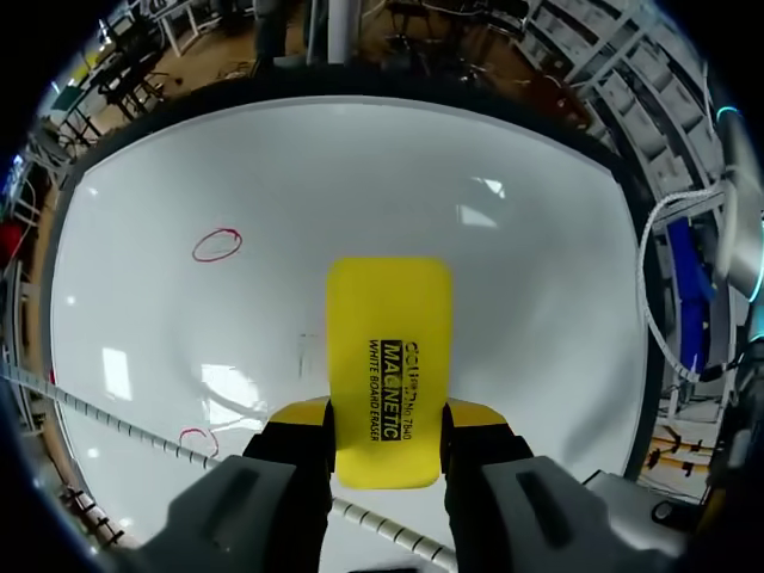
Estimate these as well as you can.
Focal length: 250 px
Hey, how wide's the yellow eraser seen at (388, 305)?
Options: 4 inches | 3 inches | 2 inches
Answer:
2 inches
